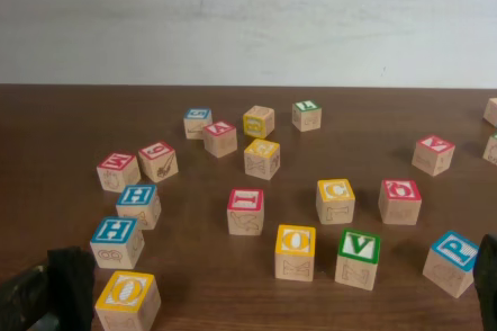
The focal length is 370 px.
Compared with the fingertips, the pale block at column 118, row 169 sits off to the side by 0.16 m left.
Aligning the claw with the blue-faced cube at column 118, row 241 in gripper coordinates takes 0.12 m left and 0.13 m down.
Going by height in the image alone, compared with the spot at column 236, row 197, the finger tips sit lower.
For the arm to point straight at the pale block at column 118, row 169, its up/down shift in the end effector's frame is 0.12 m down.
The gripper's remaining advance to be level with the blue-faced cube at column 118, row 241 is 0.15 m.
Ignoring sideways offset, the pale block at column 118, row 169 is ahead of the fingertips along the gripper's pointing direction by 0.25 m.
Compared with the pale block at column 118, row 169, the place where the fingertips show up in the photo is lower.
